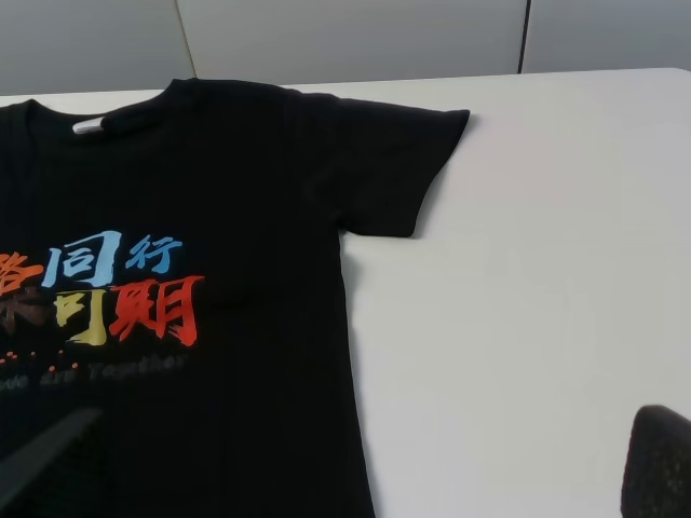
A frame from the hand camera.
From this vantage point, how far off is the point at (x=667, y=393)? about 39.9cm
Estimate the real-world distance between the point at (x=667, y=393) and the point at (x=103, y=125). about 54.3cm
From this vantage point, how far off is the point at (x=556, y=41)? about 71.9cm
Tell me how far into the scene the point at (x=158, y=83) sits, measured from the camera. about 79.3cm
From this vantage point, how far off is the point at (x=556, y=485)? about 36.6cm
What distance is there between the point at (x=556, y=41) and the point at (x=158, y=83)? about 46.4cm
Depth of the point at (x=103, y=125) from the viewer? about 64.6cm
